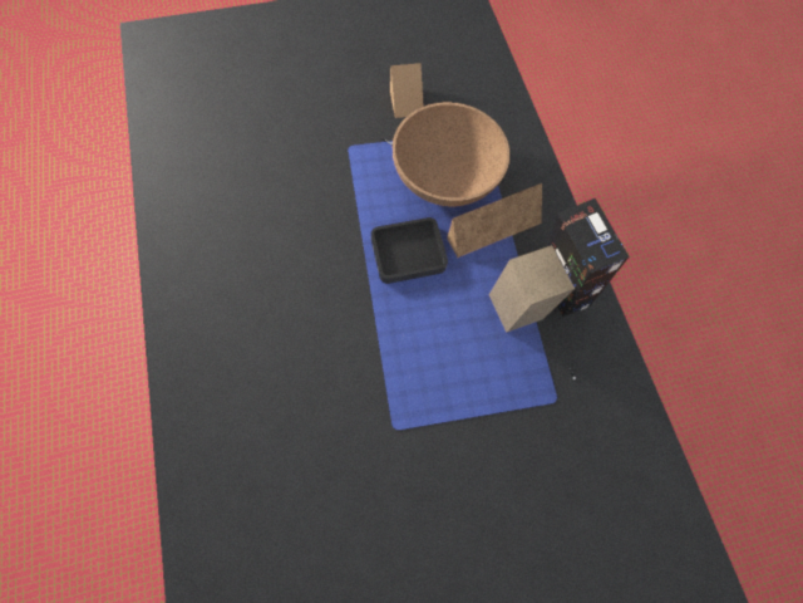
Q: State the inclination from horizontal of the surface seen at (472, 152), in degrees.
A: 39 deg.
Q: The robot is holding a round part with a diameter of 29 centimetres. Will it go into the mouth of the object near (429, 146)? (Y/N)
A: N.
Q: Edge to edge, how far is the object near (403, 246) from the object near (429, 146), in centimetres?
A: 2 centimetres.
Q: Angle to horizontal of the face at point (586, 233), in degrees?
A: 13 deg.
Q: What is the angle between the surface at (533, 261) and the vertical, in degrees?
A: 90 deg.
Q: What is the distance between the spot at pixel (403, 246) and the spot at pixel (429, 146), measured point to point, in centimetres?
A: 19 centimetres.
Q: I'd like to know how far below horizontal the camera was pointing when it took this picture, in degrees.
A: 70 deg.
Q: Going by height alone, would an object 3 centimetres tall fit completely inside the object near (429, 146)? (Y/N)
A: Y.
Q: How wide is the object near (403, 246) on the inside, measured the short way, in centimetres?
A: 8 centimetres.
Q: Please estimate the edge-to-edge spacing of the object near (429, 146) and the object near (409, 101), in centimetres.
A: 7 centimetres.
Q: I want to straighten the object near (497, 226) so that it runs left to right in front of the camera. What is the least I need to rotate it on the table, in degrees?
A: 25 deg.
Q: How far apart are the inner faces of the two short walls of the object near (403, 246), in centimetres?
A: 10 centimetres.
